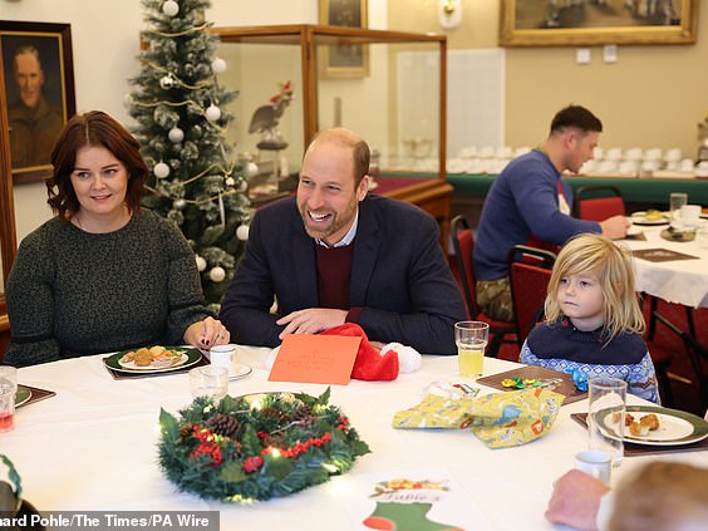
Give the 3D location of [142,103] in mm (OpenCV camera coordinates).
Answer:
(-1109, -849, 4901)

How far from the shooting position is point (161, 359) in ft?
8.66

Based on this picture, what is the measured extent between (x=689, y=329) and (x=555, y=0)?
145 inches

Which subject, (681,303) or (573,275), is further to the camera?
(681,303)

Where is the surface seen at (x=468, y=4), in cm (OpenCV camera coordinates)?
(107, -244, 877)

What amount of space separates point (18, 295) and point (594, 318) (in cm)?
181

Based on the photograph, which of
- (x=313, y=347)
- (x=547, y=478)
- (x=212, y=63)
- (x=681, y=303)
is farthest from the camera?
(x=212, y=63)

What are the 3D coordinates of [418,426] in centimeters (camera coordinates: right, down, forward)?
(15, 36, 212)

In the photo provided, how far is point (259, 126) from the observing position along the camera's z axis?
5679mm

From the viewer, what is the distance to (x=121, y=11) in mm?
5446

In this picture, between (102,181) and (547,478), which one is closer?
(547,478)

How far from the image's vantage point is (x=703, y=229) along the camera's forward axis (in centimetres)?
499

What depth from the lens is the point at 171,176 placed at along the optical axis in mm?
4969

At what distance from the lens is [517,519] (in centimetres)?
170

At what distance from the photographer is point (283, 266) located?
3.14 metres

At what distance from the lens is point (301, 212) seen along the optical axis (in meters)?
3.04

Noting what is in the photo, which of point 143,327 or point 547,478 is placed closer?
point 547,478

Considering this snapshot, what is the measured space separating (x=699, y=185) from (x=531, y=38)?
206 cm

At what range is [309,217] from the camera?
118 inches

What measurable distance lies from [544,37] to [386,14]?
1.53m

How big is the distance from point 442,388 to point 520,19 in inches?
268

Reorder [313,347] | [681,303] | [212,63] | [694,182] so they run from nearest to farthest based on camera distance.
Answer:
[313,347] < [681,303] < [212,63] < [694,182]

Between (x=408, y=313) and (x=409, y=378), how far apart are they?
0.63 m
